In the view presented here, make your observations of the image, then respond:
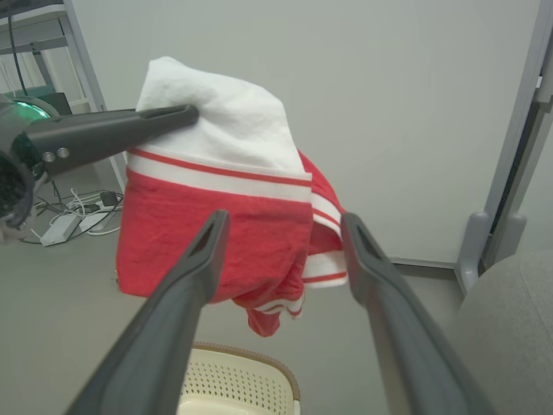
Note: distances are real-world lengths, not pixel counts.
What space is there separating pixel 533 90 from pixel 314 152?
44.2 centimetres

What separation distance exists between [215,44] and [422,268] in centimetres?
82.2

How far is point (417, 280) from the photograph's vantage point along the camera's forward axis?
794 mm

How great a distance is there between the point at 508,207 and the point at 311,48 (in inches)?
22.35

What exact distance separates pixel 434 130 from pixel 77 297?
107.4 cm

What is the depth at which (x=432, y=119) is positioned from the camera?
564 millimetres

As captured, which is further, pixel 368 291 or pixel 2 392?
pixel 2 392

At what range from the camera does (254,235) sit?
0.483ft

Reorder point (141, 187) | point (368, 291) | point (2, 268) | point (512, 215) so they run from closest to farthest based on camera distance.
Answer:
point (368, 291), point (141, 187), point (512, 215), point (2, 268)

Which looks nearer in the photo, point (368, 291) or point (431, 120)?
point (368, 291)

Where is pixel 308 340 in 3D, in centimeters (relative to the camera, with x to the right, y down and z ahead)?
(7.7, 32.0, 67.2)

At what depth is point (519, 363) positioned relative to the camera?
11.15 inches

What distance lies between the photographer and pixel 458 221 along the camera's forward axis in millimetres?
666

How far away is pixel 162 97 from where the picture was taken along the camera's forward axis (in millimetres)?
152

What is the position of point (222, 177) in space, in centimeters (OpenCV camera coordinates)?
(-2.8, -1.6, 14.6)

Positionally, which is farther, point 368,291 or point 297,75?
point 297,75

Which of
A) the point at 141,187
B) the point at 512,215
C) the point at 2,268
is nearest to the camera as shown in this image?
the point at 141,187

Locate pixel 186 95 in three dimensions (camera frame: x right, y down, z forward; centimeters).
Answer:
(-4.9, -6.1, 15.3)

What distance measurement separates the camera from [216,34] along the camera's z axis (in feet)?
1.96

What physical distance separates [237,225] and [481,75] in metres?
0.60

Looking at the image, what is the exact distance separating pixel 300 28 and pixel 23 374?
1.00m

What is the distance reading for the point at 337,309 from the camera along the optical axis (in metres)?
0.74

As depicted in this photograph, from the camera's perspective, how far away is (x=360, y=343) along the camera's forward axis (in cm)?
65.1
